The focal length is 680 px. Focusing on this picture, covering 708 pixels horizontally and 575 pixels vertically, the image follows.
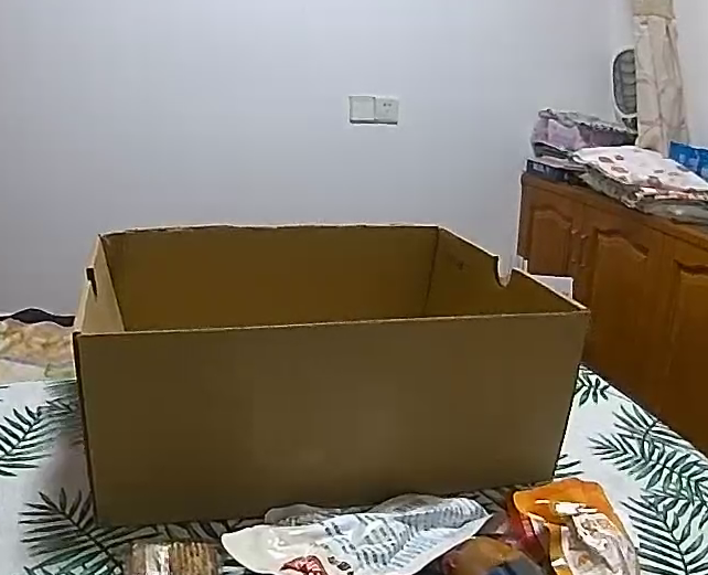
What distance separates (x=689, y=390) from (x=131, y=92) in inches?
72.23

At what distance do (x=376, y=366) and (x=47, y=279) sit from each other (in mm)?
1959

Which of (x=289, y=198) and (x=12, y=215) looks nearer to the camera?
(x=12, y=215)

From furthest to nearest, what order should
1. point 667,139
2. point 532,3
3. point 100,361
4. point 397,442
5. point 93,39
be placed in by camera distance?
point 532,3 > point 667,139 > point 93,39 > point 397,442 > point 100,361

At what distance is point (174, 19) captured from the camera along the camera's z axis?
6.409 feet

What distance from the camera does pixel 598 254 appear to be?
206.7 centimetres

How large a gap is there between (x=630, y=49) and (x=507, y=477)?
2392 millimetres

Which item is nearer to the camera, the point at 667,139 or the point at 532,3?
the point at 667,139

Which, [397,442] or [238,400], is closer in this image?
[238,400]

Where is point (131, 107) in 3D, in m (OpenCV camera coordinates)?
(-0.668, -0.576, 1.990)

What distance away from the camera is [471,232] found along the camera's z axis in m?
2.490

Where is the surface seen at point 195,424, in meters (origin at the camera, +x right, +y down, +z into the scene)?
(-0.084, 0.073, 0.350)

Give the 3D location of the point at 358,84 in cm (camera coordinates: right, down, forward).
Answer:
(3.7, -67.5, 220.2)

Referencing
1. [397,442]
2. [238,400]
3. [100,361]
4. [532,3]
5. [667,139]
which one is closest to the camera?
[100,361]

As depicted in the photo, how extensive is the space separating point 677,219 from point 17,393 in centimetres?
176.4

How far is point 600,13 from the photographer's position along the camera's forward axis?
2.396 m

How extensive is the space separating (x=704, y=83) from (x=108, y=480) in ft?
7.452

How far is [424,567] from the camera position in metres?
0.319

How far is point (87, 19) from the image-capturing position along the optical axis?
1.861 m

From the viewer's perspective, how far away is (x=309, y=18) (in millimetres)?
2088

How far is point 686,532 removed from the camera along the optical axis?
15.57 inches

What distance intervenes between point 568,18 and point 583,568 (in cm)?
245.8

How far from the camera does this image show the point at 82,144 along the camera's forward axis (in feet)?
6.461
